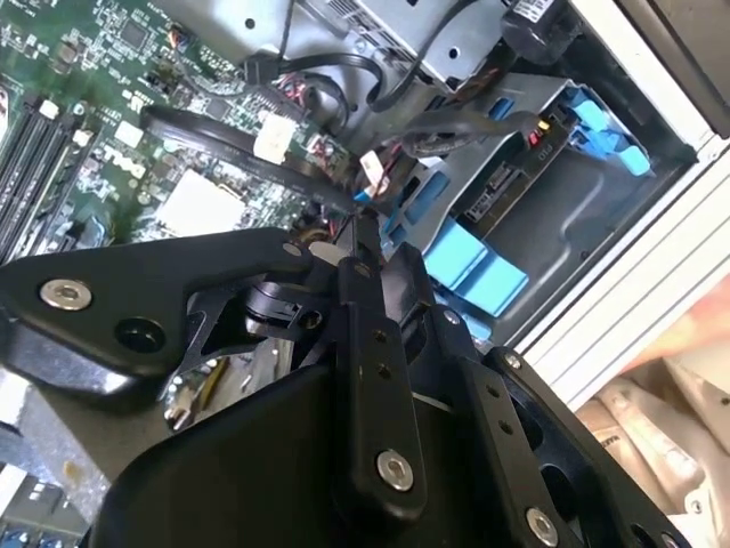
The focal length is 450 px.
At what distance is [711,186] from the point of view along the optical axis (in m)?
0.396

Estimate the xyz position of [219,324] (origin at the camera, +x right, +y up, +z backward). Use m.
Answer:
(-0.032, -0.011, -0.100)

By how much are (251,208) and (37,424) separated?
0.865 feet

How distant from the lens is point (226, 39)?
0.279m

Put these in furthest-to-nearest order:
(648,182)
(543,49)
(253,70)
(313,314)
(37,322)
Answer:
(253,70)
(648,182)
(543,49)
(313,314)
(37,322)

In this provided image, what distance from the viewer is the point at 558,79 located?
0.185 metres

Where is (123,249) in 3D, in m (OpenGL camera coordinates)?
(-0.043, 0.004, -0.081)

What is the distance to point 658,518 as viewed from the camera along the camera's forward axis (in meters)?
0.082

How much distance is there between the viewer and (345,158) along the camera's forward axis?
31.1 cm

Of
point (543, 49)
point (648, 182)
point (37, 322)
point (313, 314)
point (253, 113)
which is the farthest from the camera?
point (253, 113)

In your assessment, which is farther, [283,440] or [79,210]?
[79,210]

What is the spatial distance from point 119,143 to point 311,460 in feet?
0.930

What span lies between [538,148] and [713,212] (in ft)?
1.110

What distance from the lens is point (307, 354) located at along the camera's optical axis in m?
0.111

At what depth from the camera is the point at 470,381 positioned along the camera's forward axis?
3.55 inches

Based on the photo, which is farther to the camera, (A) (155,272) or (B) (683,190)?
(B) (683,190)

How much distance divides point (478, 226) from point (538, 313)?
0.182 feet

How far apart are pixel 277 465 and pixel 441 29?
0.681 ft

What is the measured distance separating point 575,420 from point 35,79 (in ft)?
1.059

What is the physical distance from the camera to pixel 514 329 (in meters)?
0.230

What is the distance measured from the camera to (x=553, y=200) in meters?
0.258

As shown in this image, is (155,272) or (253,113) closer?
(155,272)

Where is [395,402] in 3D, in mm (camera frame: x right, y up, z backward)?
(5, -22, -77)
